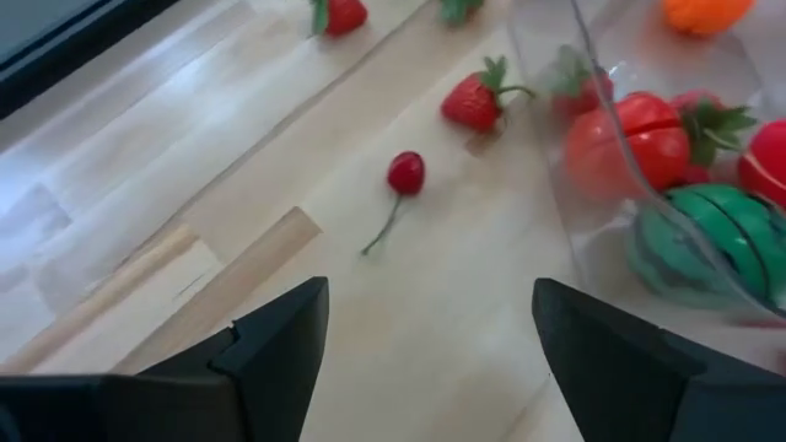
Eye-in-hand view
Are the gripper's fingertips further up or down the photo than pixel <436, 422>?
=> Up
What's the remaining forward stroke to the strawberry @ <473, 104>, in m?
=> 0.138 metres
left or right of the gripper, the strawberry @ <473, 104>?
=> Right
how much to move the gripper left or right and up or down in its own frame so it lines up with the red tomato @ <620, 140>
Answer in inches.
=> Right 3.7 inches, up 1.2 inches
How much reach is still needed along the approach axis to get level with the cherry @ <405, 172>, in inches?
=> 4.7 inches
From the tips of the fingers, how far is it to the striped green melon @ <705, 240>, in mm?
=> 128 millimetres
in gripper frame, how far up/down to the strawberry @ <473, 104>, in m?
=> Up 0.042 metres
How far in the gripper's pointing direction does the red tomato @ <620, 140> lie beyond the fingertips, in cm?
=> 8.9 centimetres
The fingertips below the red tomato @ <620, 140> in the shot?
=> Yes
